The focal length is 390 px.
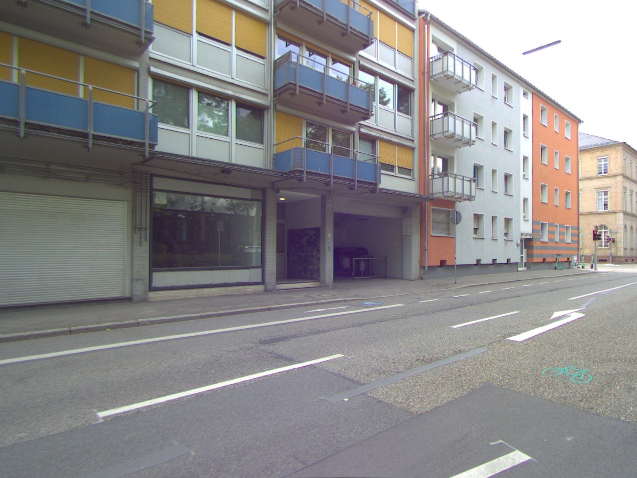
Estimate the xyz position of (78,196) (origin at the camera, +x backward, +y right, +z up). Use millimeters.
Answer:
(-10098, -5876, 989)

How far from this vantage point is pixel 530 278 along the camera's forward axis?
18967 millimetres

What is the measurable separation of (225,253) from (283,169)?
450cm

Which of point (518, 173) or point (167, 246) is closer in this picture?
point (167, 246)

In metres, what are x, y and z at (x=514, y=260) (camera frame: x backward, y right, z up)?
(-25.37, 13.15, -1.40)

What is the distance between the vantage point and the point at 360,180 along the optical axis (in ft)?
47.0

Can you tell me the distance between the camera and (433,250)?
1914cm

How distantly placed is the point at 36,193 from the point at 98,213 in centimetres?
130

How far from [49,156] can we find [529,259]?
27.5 meters

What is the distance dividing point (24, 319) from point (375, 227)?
49.0 feet

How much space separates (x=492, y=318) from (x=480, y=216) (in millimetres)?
15617

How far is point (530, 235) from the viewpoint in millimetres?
26547

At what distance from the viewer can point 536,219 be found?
89.4 ft

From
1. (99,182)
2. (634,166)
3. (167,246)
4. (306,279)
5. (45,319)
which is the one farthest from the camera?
(634,166)

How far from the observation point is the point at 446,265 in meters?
20.1

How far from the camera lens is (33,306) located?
373 inches

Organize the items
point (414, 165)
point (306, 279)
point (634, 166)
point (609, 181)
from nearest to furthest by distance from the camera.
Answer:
1. point (306, 279)
2. point (414, 165)
3. point (609, 181)
4. point (634, 166)

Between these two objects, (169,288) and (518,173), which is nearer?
(169,288)

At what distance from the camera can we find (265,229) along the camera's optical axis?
43.6 ft

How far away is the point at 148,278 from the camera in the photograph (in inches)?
434

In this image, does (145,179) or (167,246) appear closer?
(145,179)

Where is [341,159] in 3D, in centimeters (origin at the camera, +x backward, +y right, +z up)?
(-1361, 82, 265)

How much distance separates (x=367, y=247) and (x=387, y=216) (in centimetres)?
204
